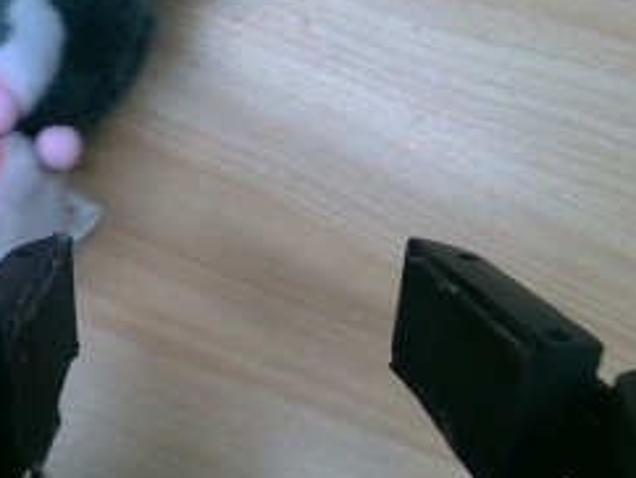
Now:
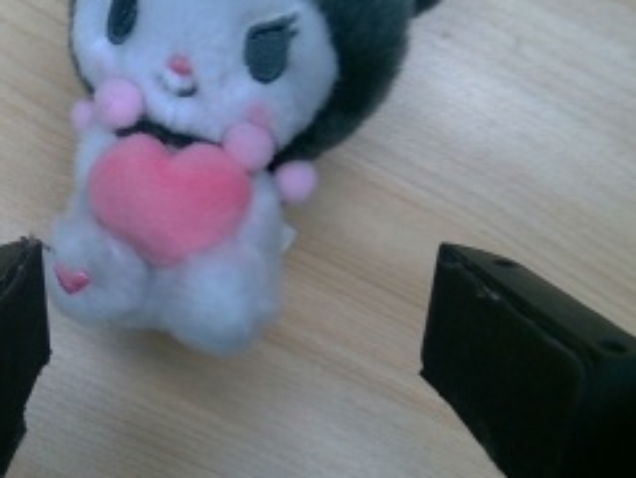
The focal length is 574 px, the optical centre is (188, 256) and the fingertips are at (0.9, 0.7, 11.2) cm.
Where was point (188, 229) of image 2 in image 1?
out of view
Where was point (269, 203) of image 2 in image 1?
[22, 164]
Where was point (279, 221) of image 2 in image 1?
[41, 184]
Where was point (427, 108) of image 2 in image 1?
[226, 87]
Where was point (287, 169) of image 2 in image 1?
[45, 134]
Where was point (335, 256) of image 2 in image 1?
[149, 233]
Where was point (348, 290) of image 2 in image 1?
[165, 266]
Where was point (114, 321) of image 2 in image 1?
out of view
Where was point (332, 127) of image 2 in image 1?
[75, 88]
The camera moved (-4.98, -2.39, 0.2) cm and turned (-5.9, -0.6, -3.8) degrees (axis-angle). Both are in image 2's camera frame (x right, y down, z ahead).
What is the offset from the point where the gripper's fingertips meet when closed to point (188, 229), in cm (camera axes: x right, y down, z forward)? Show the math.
Same point in image 1: out of view, so can't triangulate
Depth by eye ≈ 10.8 cm
Right of the camera = (x - centre x) * depth / focal length = (188 - 188) * 10.8 / 574 = 0.0 cm
Down from the camera = (y - centre y) * depth / focal length = (229 - 256) * 10.8 / 574 = -0.5 cm
From the fingertips = (right, down, depth) - fingertips = (0.0, -0.5, 10.8) - (0.9, 0.7, 11.2) = (-0.9, -1.2, -0.4) cm
Would the fingertips close on that exact spot? maybe
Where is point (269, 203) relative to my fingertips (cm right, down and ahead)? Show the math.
Same point in image 1: (22, 164)
Lens distortion: small
With the camera's turn undone = (22, 164) rotated by (5.9, 0.6, 3.8) degrees = (33, 92)
Parallax in x = 33 - 269 = -236 px
Pixels from centre = 33 - 188 = -155 px
Depth = (focal length * move right - pixels from centre * move ahead) / parallax = (574 * (-4.98) - (-155) * 0.2) / (-236) = (-2858.52 - (-31)) / (-236) = -2827.52 / (-236) = 12.0 cm
Right of the camera = (x - centre x) * depth / focal length = (269 - 188) * 12.0 / 574 = 1.7 cm
Down from the camera = (y - centre y) * depth / focal length = (203 - 256) * 12.0 / 574 = -1.1 cm
From the fingertips = (right, down, depth) - fingertips = (1.7, -1.1, 12.0) - (0.9, 0.7, 11.2) = (0.8, -1.8, 0.8) cm
Would the fingertips close on that exact spot? maybe
